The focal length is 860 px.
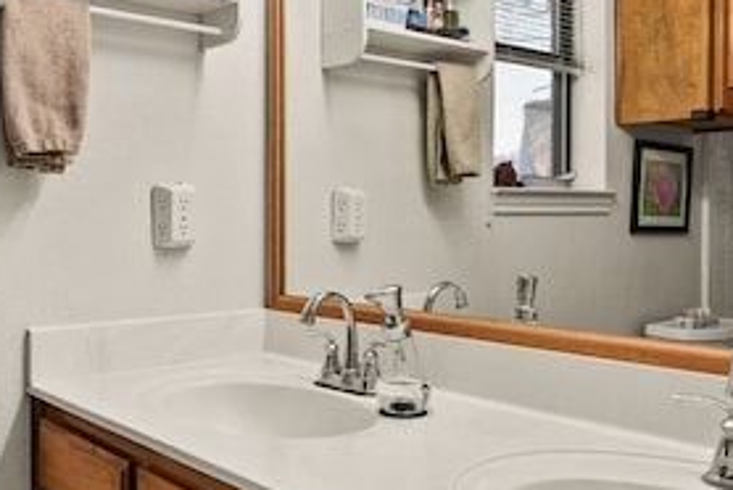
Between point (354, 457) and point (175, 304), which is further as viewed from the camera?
point (175, 304)

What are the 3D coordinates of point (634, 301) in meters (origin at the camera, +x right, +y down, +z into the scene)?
(0.40, 0.08, 1.34)

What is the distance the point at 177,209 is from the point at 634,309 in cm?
93

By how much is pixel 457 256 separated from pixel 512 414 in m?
0.32

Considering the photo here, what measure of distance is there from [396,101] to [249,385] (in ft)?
2.11

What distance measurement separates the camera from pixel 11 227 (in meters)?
1.57

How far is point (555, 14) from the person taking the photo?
1.45m

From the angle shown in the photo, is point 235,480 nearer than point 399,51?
Yes

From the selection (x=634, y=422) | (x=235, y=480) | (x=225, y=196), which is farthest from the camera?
(x=225, y=196)

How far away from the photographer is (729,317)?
1.25 metres

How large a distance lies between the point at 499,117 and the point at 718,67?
0.42 meters

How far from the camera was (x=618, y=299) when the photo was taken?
53.6 inches

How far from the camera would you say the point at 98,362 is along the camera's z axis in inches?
67.0

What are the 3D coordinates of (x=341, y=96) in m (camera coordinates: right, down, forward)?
(-0.06, -0.32, 1.84)

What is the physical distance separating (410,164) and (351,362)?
1.34ft

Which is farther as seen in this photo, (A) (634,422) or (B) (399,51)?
(B) (399,51)

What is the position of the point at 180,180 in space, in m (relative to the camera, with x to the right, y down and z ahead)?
(-0.40, -0.14, 1.81)

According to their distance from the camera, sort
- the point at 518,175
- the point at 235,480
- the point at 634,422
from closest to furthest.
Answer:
1. the point at 235,480
2. the point at 634,422
3. the point at 518,175

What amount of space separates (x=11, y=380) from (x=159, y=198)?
0.46m

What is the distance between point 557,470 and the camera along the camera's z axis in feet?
3.73

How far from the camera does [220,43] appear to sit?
1.81 metres

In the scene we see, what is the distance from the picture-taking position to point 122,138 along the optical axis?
67.5 inches

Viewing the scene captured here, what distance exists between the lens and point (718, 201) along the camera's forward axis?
1.26 metres
